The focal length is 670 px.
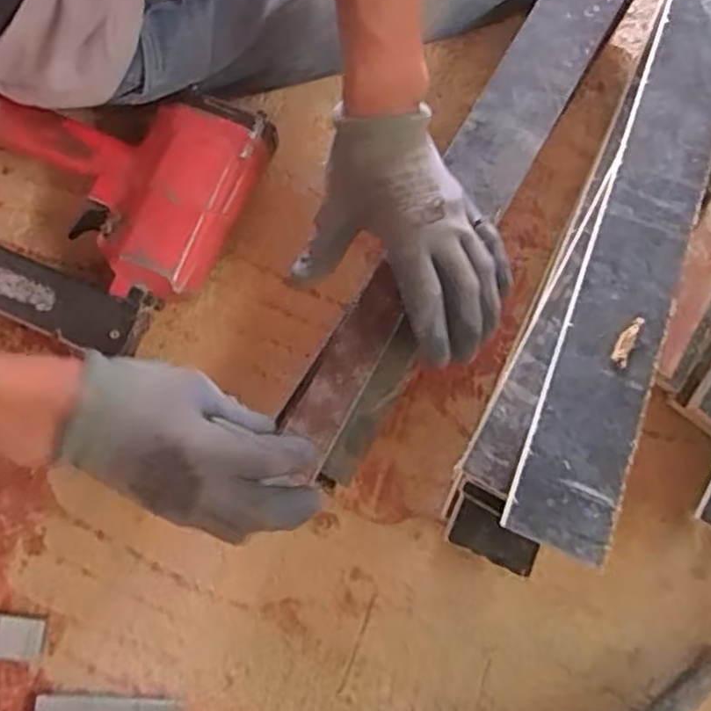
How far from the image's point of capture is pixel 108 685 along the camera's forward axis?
51.8 cm

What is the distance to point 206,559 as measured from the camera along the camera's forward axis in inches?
20.89

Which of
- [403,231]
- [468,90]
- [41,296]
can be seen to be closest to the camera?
[403,231]

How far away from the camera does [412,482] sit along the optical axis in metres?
0.541

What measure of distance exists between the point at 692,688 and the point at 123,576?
0.402 meters

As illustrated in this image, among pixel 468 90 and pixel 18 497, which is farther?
pixel 468 90

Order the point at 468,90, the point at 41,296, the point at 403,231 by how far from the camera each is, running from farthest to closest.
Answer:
the point at 468,90 > the point at 41,296 > the point at 403,231

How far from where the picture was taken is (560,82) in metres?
0.530

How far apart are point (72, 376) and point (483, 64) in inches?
17.04

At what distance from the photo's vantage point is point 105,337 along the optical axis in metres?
0.492

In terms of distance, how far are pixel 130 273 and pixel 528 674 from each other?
0.408m

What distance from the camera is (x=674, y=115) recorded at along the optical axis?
0.487 metres

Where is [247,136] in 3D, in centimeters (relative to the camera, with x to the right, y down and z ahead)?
(-8.1, -16.8, 48.2)

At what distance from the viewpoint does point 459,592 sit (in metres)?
0.539

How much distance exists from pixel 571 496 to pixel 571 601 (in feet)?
0.429

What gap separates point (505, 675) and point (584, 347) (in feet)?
0.813

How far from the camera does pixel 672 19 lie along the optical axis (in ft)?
1.650

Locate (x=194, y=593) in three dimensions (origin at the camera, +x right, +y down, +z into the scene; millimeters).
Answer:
(-118, 164, 527)

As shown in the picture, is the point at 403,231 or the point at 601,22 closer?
the point at 403,231

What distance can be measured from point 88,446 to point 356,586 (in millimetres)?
243

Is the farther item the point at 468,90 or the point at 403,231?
the point at 468,90

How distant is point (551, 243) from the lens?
56.9 cm

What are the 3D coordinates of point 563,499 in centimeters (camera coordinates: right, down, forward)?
(12.9, 8.3, 44.8)
